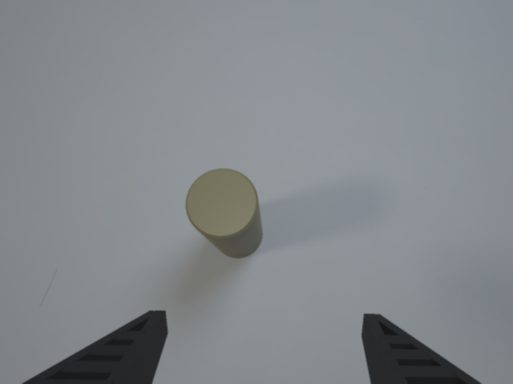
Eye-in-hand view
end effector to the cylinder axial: 6.0 cm.
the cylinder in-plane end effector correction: Left 1.8 cm, up 0.4 cm.
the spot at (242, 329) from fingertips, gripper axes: Left 1.9 cm, down 8.3 cm, forward 9.5 cm.
